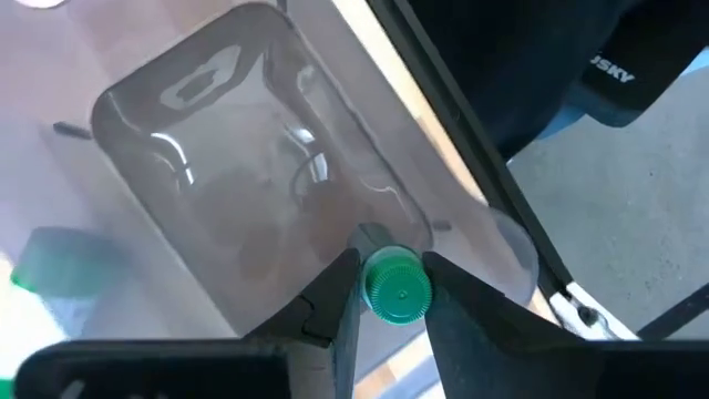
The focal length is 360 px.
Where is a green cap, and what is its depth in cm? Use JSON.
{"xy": [397, 293], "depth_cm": 8.9}
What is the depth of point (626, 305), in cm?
109.2
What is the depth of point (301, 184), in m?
0.20
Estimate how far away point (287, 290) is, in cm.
19.6
